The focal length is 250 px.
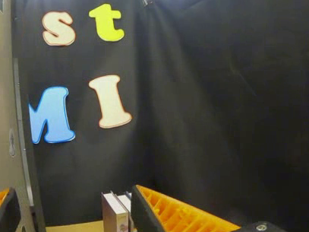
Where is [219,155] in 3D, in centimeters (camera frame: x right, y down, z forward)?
(27.4, 18.5, 96.2)

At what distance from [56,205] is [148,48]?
99.6cm

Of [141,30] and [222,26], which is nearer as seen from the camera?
[222,26]

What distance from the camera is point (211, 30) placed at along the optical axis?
947 mm

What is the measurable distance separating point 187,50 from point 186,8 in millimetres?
228

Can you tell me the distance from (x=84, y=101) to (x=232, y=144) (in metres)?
0.687

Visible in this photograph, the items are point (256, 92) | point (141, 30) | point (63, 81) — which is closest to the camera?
point (256, 92)

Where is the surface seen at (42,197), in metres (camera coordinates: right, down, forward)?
(-0.463, 0.432, 0.938)

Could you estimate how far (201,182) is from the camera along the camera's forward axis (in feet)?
3.308

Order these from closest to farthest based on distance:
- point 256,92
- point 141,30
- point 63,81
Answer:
point 256,92 < point 63,81 < point 141,30

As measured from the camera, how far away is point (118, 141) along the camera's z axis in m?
1.120

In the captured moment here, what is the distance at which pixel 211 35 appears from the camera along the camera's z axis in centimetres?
94.9

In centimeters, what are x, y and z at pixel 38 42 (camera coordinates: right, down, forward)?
(-54.3, -39.4, 99.5)

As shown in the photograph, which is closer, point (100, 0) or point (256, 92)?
point (256, 92)

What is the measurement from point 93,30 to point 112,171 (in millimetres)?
818

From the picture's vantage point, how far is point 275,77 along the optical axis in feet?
2.484

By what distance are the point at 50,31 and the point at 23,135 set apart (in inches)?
35.18

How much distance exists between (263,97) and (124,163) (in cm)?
69.0

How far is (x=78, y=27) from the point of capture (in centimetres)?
111.6

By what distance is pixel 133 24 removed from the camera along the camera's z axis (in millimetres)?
1280

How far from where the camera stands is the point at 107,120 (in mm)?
1112

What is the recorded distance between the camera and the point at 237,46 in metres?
0.861
